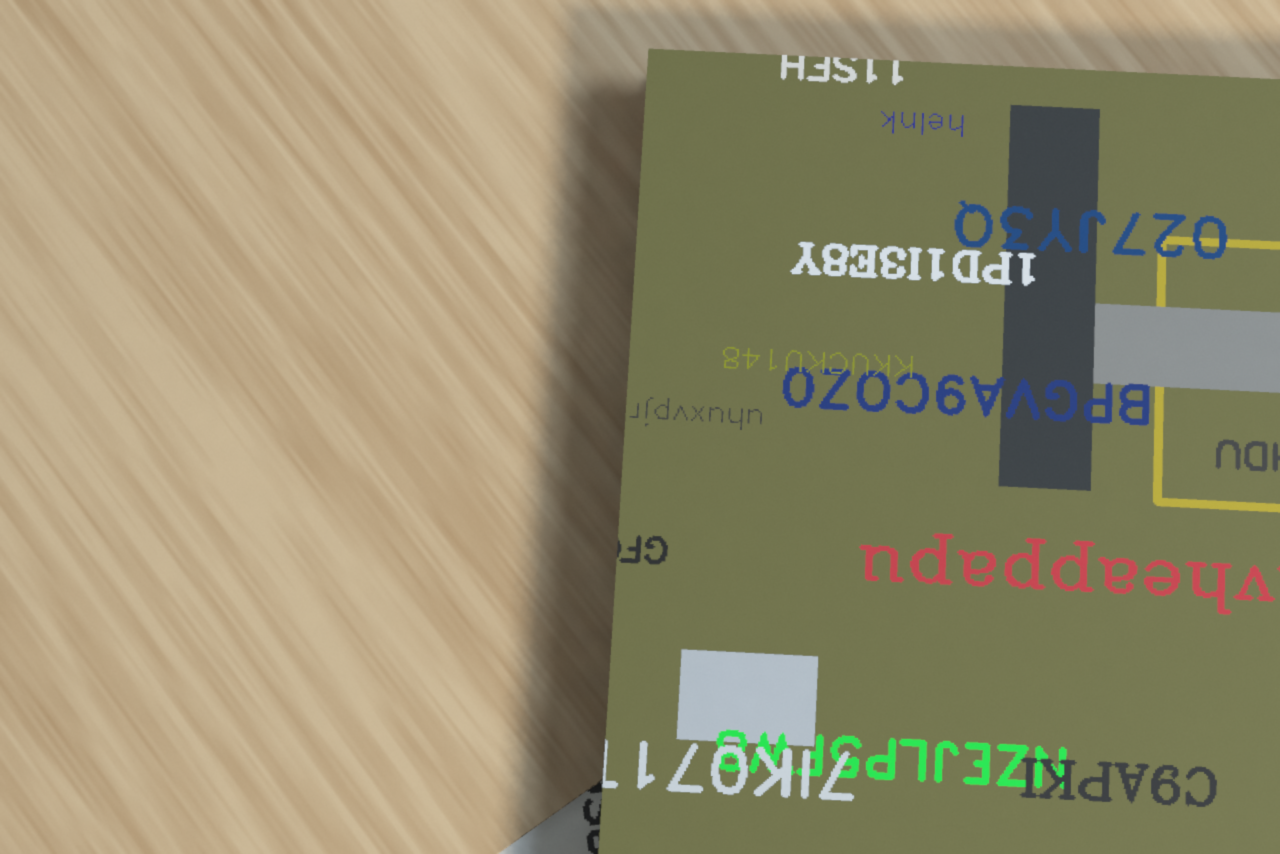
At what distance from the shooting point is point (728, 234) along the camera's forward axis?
0.77 metres

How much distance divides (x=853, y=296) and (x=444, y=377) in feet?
0.23

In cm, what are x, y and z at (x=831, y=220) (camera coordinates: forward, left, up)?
(77.1, -3.2, 3.5)

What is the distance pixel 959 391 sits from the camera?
0.76 meters

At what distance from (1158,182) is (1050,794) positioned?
0.11m

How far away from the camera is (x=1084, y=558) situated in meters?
0.75

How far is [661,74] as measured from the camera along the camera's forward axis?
78.0 cm

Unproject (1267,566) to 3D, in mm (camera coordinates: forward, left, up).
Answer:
(749, -103, -23)

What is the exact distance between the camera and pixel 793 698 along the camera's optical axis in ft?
2.43

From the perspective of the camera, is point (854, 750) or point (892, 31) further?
point (892, 31)

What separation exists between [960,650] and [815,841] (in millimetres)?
40

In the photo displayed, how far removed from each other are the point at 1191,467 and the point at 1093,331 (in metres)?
0.03

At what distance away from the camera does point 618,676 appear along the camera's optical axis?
29.25 inches

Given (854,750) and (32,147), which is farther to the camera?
(32,147)

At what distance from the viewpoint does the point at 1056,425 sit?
2.485 feet

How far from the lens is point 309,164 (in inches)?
31.03

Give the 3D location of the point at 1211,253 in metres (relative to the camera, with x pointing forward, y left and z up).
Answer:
(0.768, -0.096, 0.029)

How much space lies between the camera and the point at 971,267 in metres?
0.77

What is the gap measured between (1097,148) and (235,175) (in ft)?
0.48

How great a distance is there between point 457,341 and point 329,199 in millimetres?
34
